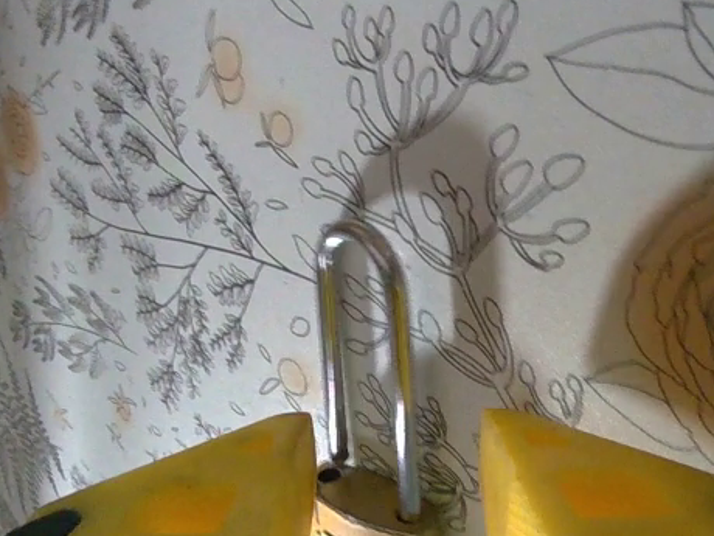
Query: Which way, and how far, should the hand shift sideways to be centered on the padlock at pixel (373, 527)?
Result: 0.4 cm left
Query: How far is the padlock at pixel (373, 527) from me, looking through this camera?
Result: 11.1 cm
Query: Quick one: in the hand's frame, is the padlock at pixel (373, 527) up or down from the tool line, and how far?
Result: 2.9 cm down
